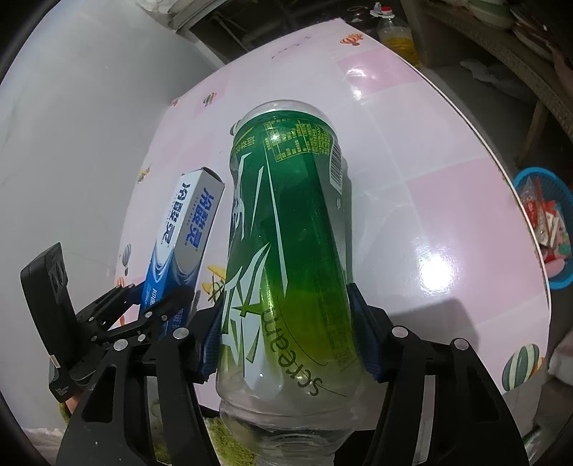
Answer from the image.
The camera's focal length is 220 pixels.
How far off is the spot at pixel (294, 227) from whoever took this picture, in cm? It's about 8.8 centimeters away.
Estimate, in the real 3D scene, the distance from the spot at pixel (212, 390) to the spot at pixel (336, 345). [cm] That's roughly 14.3 centimeters.
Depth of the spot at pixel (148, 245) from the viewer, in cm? It's about 27.8 centimeters away.
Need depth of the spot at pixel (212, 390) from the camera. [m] 0.145 meters or so.
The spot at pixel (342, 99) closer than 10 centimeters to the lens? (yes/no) no
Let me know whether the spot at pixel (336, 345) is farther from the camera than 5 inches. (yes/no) no
